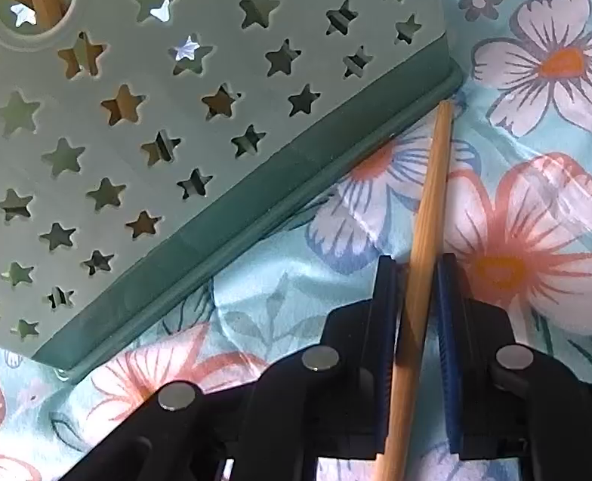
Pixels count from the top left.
What is the Euclidean distance between the surface at (76, 223) and the surface at (171, 83)? 4.5 cm
If I'm looking through this camera, how far away is the surface at (171, 83)? Roughly 9.8 cm from the viewpoint.
If you measured straight from the surface at (540, 324) to the surface at (150, 75) with a ruler, what would you get? I'd say 11.0 cm.
what depth is the surface at (150, 75) at I'd estimate 9.4 cm.
So how much further back is the surface at (445, 57) than the surface at (540, 324), then? The surface at (445, 57) sits 3.2 cm further back.
Need to know if the surface at (76, 223) is further from the camera than the surface at (411, 81). True or false? false
distance camera the surface at (38, 216) The depth is 10.4 cm.
The surface at (38, 216) and the surface at (445, 57): distance? roughly 13.1 cm
